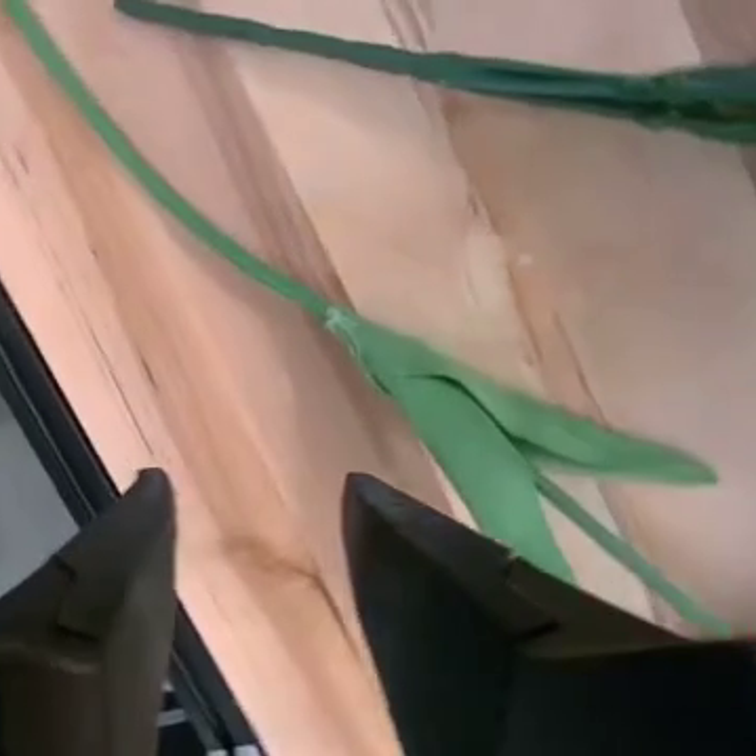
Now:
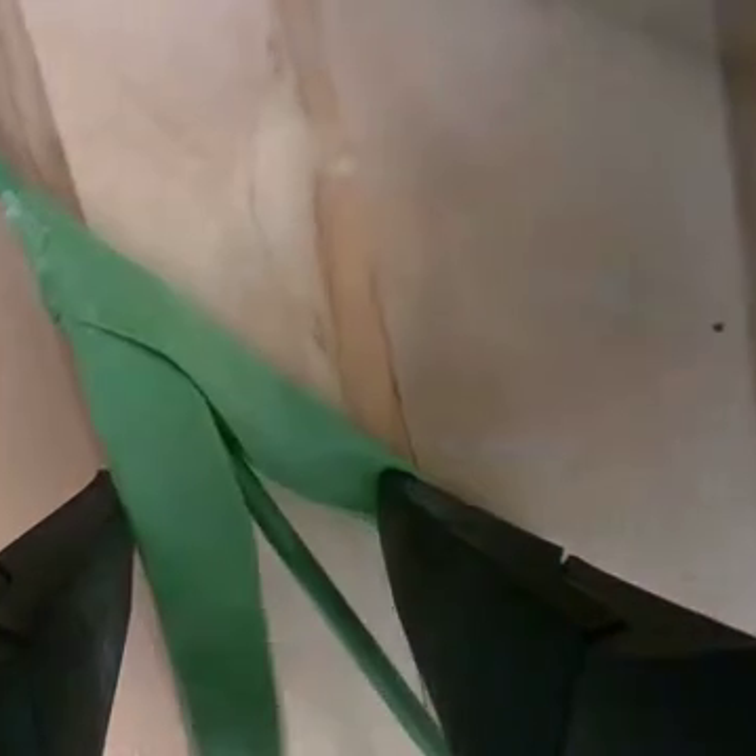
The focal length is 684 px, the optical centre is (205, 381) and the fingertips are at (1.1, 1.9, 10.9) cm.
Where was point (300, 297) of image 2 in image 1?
[510, 338]
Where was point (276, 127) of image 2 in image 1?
[479, 242]
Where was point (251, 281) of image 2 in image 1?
[477, 333]
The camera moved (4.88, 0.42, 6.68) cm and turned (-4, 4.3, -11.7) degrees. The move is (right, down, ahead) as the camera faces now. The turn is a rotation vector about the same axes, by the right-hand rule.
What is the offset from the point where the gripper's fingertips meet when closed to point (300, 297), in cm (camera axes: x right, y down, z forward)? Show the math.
Same point in image 1: (510, 338)
Lens distortion: small
Corrected for the turn = (510, 338) rotated by (4, -4.3, 11.7) degrees = (459, 348)
Parallax in x = 459 − 300 = 159 px
Pixels from centre = 459 − 205 = 254 px
Depth = (focal length × move right − pixels from centre × move ahead) / parallax = (684 × 4.88 − 254 × 6.68) / 159 = (3337.92 − 1696.72) / 159 = 1641.2 / 159 = 10.3 cm
Right of the camera = (x − centre x) × depth / focal length = (300 − 205) × 10.3 / 684 = 1.4 cm
Down from the camera = (y − centre y) × depth / focal length = (297 − 381) × 10.3 / 684 = -1.3 cm
From the fingertips = (right, down, depth) − fingertips = (1.4, -1.3, 10.3) − (1.1, 1.9, 10.9) = (0.3, -3.2, -0.6) cm
Is that point where the fingertips would close? no
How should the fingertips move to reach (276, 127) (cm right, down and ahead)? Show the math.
Same point in image 1: (479, 242)
Lens distortion: small
Corrected for the turn = (479, 242) rotated by (4, -4.3, 11.7) degrees = (451, 249)
Parallax in x = 451 − 276 = 175 px
Pixels from centre = 451 − 205 = 246 px
Depth = (focal length × move right − pixels from centre × move ahead) / parallax = (684 × 4.88 − 246 × 6.68) / 175 = (3337.92 − 1643.28) / 175 = 1694.64 / 175 = 9.7 cm
Right of the camera = (x − centre x) × depth / focal length = (276 − 205) × 9.7 / 684 = 1.0 cm
Down from the camera = (y − centre y) × depth / focal length = (127 − 381) × 9.7 / 684 = -3.6 cm
From the fingertips = (right, down, depth) − fingertips = (1.0, -3.6, 9.7) − (1.1, 1.9, 10.9) = (-0.1, -5.5, -1.2) cm
Is that point where the fingertips would close? no
